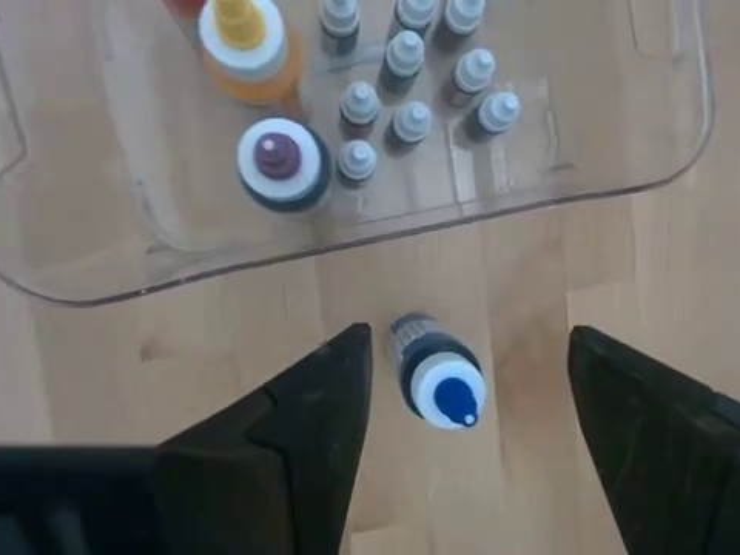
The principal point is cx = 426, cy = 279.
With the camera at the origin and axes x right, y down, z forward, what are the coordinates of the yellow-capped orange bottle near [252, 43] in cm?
(-5.7, -7.7, 16.3)
